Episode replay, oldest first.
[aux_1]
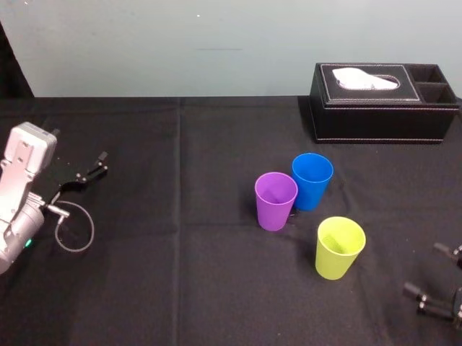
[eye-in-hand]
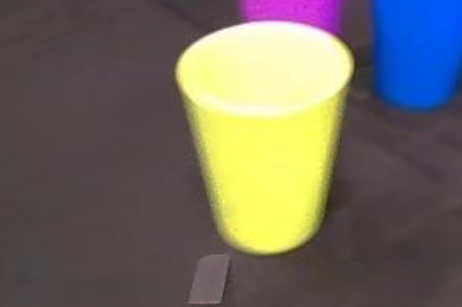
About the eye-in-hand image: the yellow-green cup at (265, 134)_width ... 2.3 in
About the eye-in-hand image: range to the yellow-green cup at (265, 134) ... 9.3 in
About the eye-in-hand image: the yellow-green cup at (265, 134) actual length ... 3.7 in
